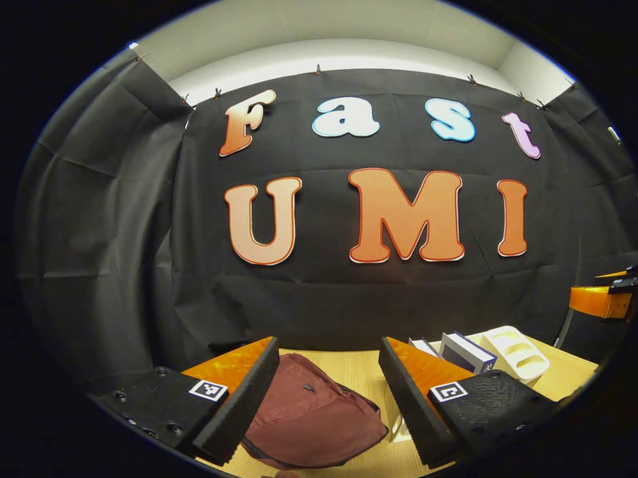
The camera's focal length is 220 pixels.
Query: How far is the spot at pixel <314, 255> from where the picture was taken, in cm?
Result: 63.1 centimetres.
Query: Depth estimate for the table at <363, 374>, please. Answer in cm.
Result: 48.9 centimetres.
Query: Distance of the table at <363, 374> relative to the spot at pixel <425, 125>, in cm?
Result: 94.8 centimetres.
